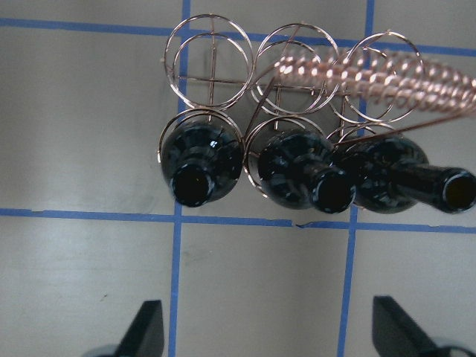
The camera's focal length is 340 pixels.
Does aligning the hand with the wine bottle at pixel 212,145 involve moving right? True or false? False.
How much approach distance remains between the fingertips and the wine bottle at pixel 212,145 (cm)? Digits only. 12.8
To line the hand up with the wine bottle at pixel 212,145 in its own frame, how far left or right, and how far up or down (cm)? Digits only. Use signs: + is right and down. -3.5, -7.4
